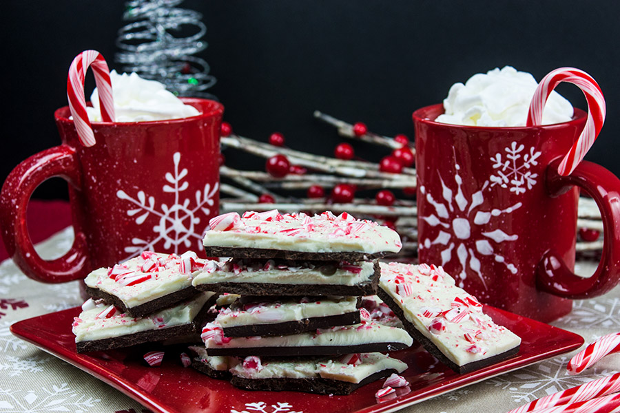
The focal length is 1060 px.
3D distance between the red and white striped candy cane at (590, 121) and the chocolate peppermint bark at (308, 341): 185 millimetres
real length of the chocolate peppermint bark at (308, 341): 92 millimetres
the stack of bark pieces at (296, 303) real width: 88 millimetres
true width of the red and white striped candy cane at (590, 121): 40 millimetres
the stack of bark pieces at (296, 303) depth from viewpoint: 472 millimetres
